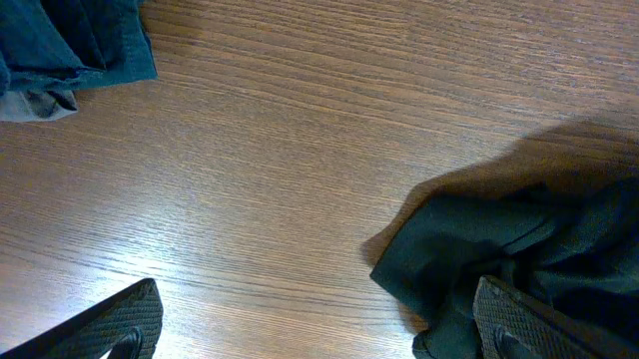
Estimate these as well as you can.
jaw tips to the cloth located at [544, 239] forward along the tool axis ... 4 inches
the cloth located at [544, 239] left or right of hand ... right
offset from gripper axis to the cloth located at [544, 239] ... right by 6 inches; down by 2 inches
